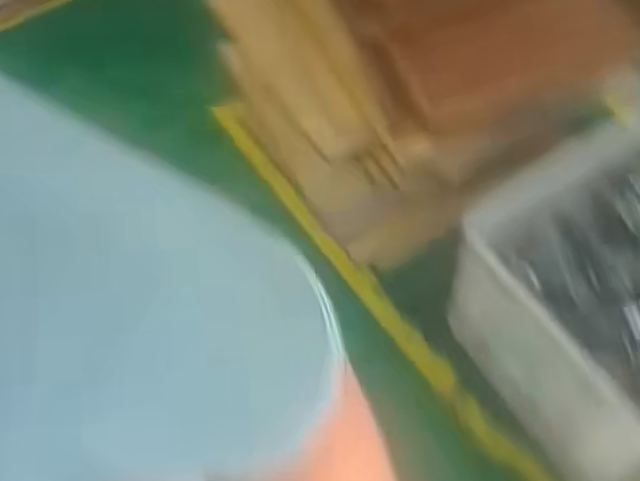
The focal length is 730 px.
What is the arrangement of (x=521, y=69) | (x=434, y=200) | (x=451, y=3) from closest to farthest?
(x=451, y=3)
(x=521, y=69)
(x=434, y=200)

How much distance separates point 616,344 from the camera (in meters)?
1.130

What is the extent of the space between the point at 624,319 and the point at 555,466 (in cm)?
23.1

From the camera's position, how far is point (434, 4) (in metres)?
0.948

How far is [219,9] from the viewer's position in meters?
1.165

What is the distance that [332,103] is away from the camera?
1092 millimetres

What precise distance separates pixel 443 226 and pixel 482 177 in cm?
10.4

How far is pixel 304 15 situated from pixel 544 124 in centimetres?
39.5

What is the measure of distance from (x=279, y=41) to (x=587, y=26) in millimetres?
454

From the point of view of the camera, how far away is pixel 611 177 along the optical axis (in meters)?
1.154

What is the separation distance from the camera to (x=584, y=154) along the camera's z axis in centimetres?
114.0

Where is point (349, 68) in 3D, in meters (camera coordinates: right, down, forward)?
(0.042, -0.252, 1.043)

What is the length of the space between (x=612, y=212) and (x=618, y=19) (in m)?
0.295

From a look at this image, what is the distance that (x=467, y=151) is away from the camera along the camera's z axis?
3.606 ft

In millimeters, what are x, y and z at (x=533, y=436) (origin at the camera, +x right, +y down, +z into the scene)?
(306, 271, 1154)

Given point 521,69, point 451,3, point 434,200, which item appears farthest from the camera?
point 434,200

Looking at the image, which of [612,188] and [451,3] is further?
[612,188]

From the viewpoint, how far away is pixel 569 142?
1.129 metres

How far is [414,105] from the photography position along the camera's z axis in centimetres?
104.7

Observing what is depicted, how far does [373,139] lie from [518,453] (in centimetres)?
51.7

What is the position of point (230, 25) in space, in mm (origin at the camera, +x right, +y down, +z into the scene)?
(-149, -359, 1174)

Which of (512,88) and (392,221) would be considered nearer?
(512,88)

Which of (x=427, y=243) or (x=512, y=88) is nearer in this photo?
(x=512, y=88)
